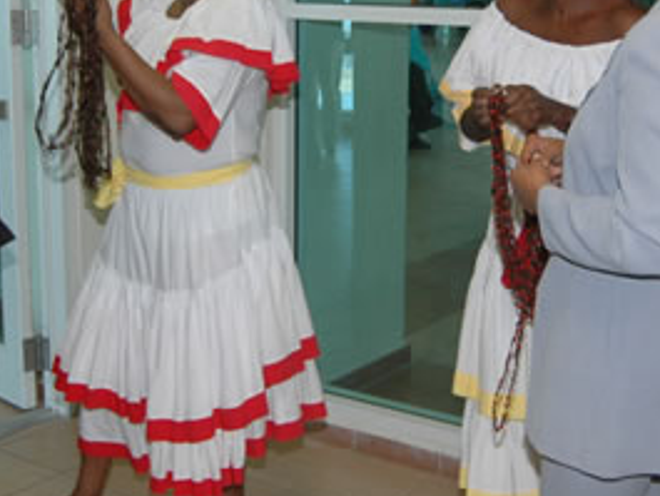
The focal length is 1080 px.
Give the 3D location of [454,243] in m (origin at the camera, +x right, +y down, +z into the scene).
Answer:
(0.42, -0.02, 3.65)

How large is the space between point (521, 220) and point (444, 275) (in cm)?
133

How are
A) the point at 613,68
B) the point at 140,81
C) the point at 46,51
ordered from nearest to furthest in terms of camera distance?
the point at 613,68 < the point at 140,81 < the point at 46,51

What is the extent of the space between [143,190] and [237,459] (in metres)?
0.77

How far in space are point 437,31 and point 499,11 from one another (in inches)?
31.8

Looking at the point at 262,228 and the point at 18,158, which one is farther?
the point at 18,158

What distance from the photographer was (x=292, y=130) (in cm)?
386

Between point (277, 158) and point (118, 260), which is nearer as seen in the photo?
point (118, 260)

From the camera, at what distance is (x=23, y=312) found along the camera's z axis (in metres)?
4.01

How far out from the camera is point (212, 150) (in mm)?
2887

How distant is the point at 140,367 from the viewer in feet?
9.80

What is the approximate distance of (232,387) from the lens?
2.95 metres

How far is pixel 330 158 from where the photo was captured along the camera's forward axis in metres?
3.88

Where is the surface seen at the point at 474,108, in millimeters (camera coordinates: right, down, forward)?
(342, -330, 2533)

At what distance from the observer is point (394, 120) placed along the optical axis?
374 cm

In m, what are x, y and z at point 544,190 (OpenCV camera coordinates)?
(0.37, -0.10, 1.85)

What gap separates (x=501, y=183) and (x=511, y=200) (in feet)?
0.32

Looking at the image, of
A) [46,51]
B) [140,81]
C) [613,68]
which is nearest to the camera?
[613,68]

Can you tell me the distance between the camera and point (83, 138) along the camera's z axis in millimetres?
2980

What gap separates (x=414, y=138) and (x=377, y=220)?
35 cm

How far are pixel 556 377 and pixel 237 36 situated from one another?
1344 millimetres

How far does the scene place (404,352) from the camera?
3.97 meters

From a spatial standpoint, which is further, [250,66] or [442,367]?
[442,367]
